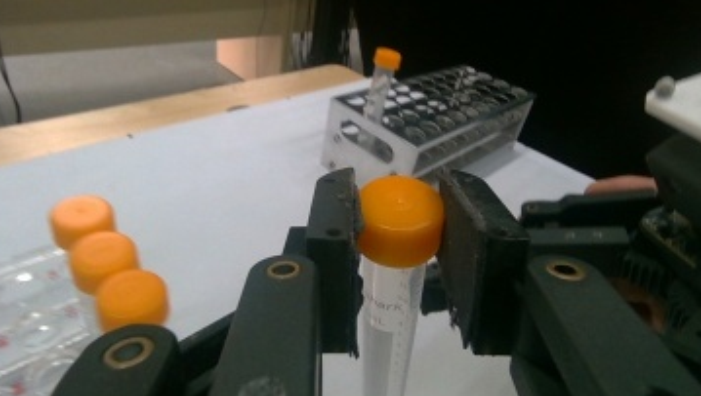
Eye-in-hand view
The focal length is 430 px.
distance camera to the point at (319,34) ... 152.9 cm.
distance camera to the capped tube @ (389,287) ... 10.3 cm.
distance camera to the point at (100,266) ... 13.9 cm.
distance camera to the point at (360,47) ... 159.1 cm.
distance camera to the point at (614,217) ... 18.1 cm.
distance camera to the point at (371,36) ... 150.7 cm.
